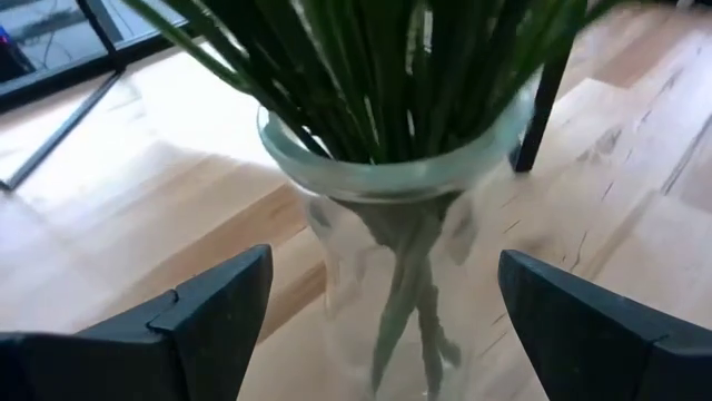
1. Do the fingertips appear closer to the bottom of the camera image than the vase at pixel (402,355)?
No.
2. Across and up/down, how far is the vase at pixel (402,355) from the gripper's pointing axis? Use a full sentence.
Aligning the claw with the vase at pixel (402,355) in the gripper frame takes 1.0cm right and 7.0cm down.
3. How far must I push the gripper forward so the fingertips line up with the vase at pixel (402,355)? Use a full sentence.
In the pointing direction, the distance still to close between the jaws and the vase at pixel (402,355) is 3.8cm.
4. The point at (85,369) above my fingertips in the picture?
No.
